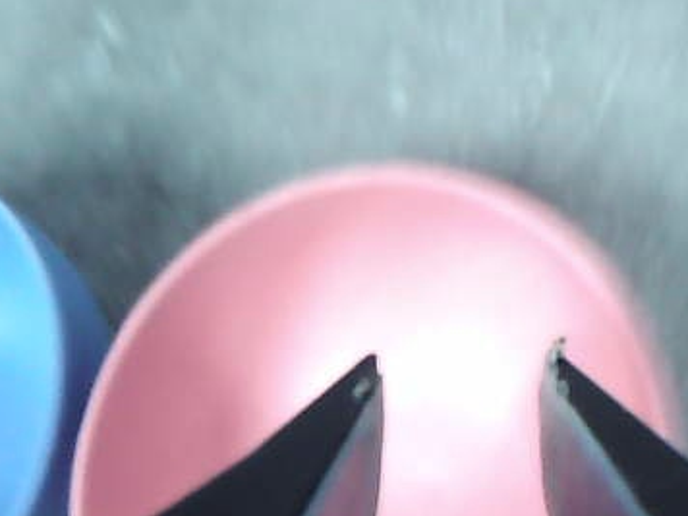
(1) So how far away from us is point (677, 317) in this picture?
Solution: 263 mm
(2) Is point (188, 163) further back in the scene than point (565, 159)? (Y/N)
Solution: Y
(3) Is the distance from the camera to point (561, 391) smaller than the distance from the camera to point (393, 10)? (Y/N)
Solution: Y
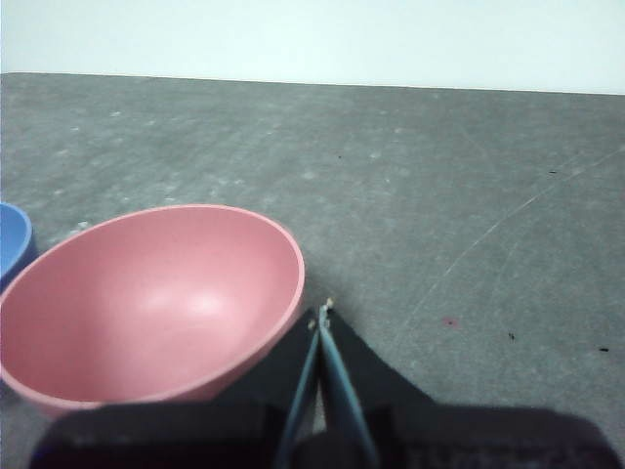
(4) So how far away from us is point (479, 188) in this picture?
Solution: 435 mm
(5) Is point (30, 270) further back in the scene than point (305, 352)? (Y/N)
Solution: Y
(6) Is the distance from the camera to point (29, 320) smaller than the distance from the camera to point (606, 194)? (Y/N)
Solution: Y
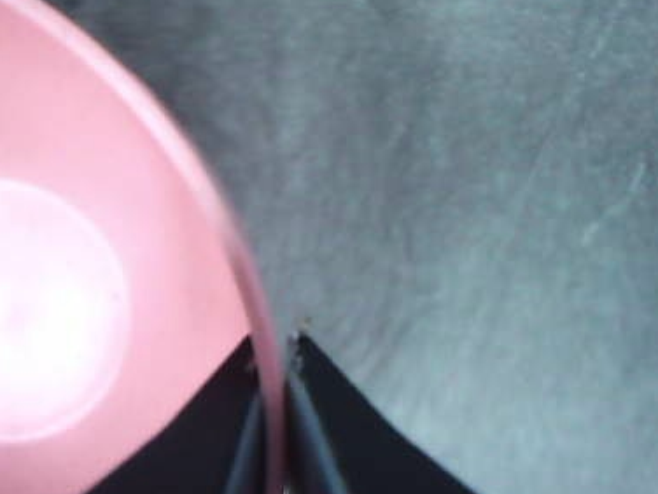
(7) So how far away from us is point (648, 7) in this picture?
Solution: 192 mm
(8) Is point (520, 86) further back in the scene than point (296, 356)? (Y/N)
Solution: Y
